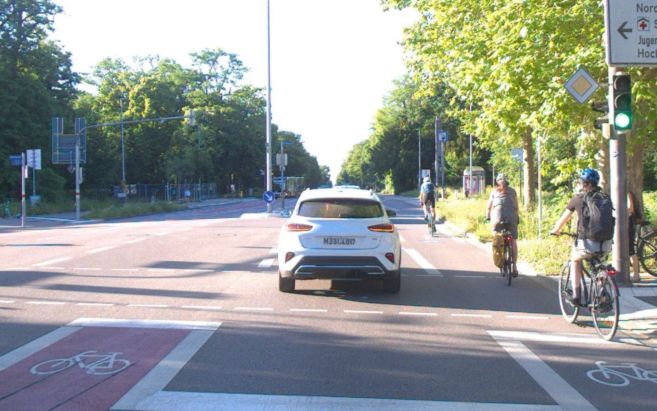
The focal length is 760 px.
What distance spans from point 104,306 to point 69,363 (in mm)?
3426

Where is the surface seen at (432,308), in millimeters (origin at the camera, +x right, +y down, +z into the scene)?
(1369, 1283, 9976)

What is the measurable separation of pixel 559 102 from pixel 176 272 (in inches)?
285

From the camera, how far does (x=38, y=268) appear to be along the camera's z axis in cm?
1461

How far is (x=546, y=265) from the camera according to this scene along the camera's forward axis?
14133mm

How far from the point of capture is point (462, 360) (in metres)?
6.95

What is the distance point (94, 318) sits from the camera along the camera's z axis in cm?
925

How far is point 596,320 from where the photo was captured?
9.26 m

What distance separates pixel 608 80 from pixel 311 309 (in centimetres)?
693

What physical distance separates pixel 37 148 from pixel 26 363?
51.1 metres

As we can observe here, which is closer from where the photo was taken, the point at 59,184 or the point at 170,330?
the point at 170,330

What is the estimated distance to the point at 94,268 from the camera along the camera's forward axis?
14638 mm

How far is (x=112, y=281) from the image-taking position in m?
12.6

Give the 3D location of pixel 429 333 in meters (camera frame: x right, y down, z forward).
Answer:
(1.10, 1.32, 8.28)

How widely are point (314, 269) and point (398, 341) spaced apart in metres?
2.75

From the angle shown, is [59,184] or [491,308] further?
[59,184]

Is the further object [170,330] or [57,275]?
[57,275]

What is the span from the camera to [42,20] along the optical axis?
55.7 m

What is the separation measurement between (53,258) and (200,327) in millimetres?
9318

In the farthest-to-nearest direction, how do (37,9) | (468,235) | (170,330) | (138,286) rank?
(37,9) > (468,235) > (138,286) > (170,330)

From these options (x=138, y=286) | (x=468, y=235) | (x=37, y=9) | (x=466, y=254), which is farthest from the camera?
(x=37, y=9)

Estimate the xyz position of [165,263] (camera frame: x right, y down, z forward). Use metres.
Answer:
(-3.23, 1.10, 15.32)

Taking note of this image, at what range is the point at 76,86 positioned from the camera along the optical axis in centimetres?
6993
